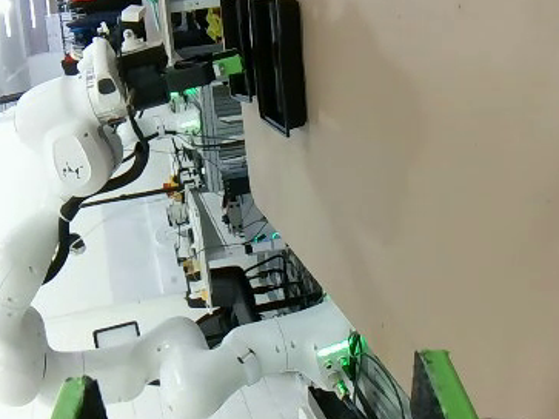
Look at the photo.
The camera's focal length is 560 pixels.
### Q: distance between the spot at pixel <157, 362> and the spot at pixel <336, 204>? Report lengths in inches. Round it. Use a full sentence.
The estimated distance from the spot at pixel <336, 204> to the spot at pixel <157, 362> is 22 inches.

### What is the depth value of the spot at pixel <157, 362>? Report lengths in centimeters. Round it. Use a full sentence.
In this image, the depth of the spot at pixel <157, 362> is roughly 104 centimeters.

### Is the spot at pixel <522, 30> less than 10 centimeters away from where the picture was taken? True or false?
false

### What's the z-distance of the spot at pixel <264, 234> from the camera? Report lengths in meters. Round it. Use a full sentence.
The spot at pixel <264, 234> has a depth from the camera of 3.30 meters.

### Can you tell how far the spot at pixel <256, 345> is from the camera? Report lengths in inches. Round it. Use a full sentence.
The spot at pixel <256, 345> appears at a camera distance of 40 inches.

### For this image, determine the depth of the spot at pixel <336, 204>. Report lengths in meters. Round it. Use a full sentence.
From the viewpoint of this photo, the spot at pixel <336, 204> is 0.67 meters away.

